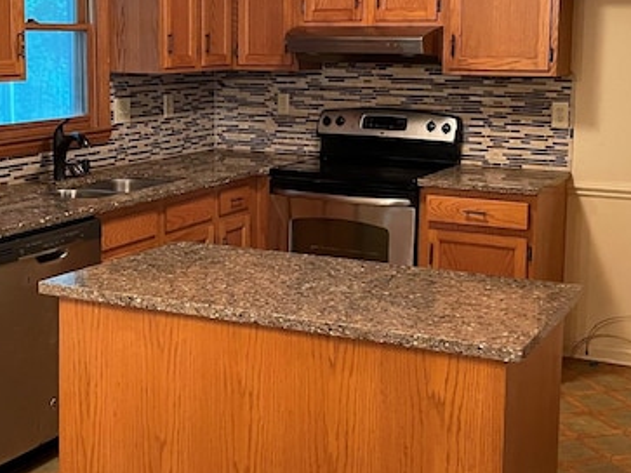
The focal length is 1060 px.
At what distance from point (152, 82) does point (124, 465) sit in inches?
114

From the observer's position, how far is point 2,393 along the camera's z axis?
3452mm

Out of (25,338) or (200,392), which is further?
(25,338)

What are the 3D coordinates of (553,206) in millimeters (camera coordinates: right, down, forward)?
(1029, -133, 4610)

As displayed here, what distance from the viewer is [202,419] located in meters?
2.36

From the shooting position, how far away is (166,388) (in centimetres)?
239

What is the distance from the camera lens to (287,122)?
17.8 ft

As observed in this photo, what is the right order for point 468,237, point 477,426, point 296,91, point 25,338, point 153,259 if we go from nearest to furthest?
point 477,426 < point 153,259 < point 25,338 < point 468,237 < point 296,91

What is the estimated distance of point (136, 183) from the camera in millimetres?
4509

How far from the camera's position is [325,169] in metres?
4.92

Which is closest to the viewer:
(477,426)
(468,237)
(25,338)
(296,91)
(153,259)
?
(477,426)

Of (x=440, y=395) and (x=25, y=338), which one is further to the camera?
(x=25, y=338)

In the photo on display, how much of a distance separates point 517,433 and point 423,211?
243 cm

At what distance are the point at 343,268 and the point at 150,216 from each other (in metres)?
1.64

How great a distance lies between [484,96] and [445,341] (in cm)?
306

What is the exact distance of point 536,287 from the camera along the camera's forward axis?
2.47m

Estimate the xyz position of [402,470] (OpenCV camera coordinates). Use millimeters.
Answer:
(176, 475, 2190)

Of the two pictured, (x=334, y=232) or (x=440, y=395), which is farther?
(x=334, y=232)

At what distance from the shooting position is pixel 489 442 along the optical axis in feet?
6.87

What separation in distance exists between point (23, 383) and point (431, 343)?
75.4 inches

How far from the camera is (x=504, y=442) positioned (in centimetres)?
209

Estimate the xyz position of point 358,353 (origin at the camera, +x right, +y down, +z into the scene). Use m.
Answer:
(0.09, 0.24, 2.19)

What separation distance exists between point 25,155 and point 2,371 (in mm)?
1133
